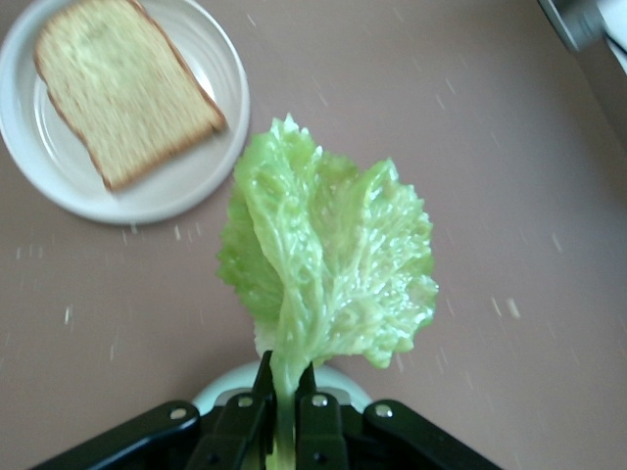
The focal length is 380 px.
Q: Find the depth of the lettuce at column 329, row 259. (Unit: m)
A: approximately 0.138 meters
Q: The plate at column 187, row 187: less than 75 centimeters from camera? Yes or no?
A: yes
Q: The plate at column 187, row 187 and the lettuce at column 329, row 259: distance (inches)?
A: approximately 9.0 inches
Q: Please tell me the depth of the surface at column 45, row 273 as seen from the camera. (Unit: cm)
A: approximately 32.8 centimeters
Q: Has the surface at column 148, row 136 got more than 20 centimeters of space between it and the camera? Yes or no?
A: yes
